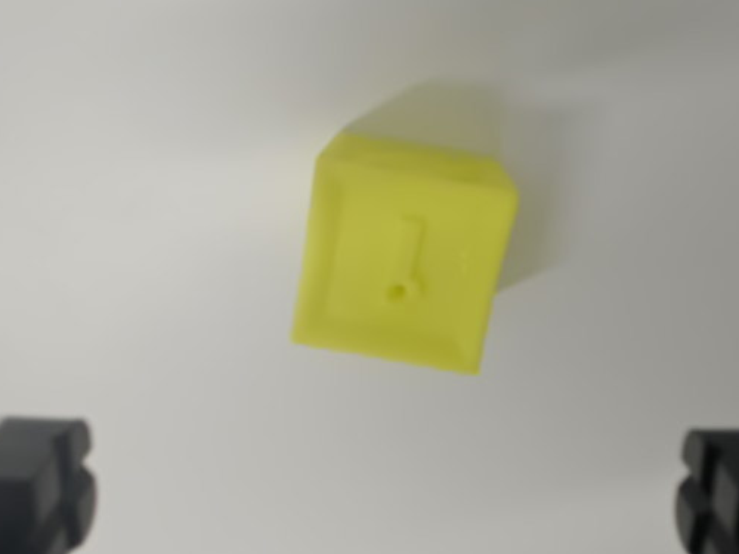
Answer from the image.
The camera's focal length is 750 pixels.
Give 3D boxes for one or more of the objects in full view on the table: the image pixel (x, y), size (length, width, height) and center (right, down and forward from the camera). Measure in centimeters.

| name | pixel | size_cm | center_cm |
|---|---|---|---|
| yellow cube | [407, 243] | [5.5, 5.3, 5.2] | [1.0, -1.1, 22.5] |

